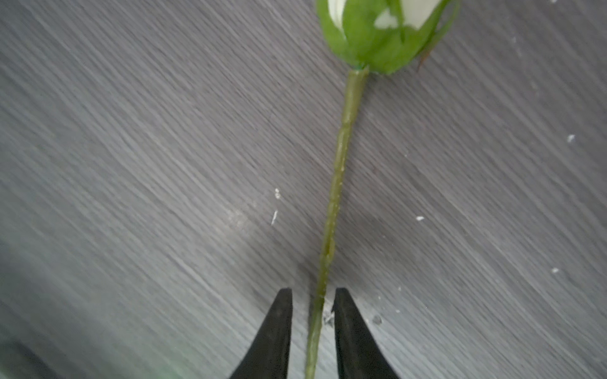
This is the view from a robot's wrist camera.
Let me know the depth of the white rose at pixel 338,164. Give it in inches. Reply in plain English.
The camera is separated from the white rose at pixel 338,164 by 4.0in.
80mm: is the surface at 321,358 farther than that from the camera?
Yes
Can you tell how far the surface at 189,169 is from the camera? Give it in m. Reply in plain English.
In this image, the depth of the surface at 189,169 is roughly 0.105m.
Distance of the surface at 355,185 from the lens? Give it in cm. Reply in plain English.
From the lens, the surface at 355,185 is about 10.4cm away.
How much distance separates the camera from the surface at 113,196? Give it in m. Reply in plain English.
The distance between the lens and the surface at 113,196 is 0.108m.
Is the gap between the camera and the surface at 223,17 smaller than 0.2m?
Yes
